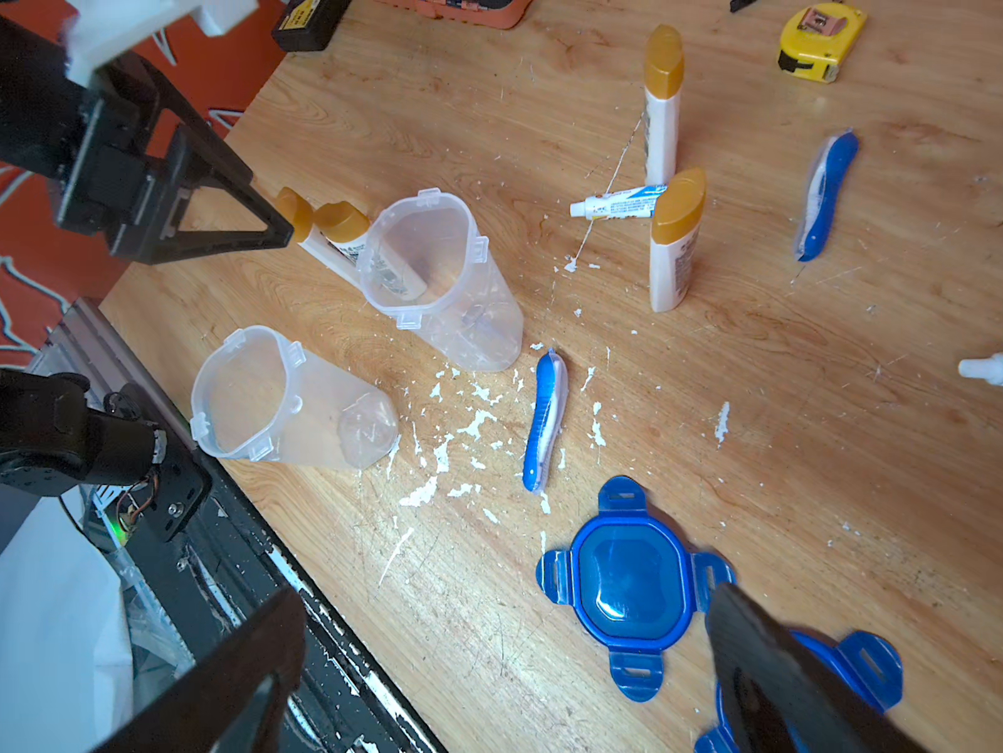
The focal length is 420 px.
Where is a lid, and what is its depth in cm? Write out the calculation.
Pixel: (681, 202)
Edge pixels: (657, 201), (702, 211)
Size in the image = sqrt((702 - 657)**2 + (211 - 201)**2) = 46 px
Physical size ~ 2.6 cm
Depth = focal length * physical size / size in the image = 420 * 2.6 / 46 = 23.7 cm
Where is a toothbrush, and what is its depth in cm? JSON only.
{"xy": [551, 369], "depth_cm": 34.4}
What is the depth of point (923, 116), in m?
0.327
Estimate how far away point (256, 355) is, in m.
0.298
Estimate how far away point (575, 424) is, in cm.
34.1
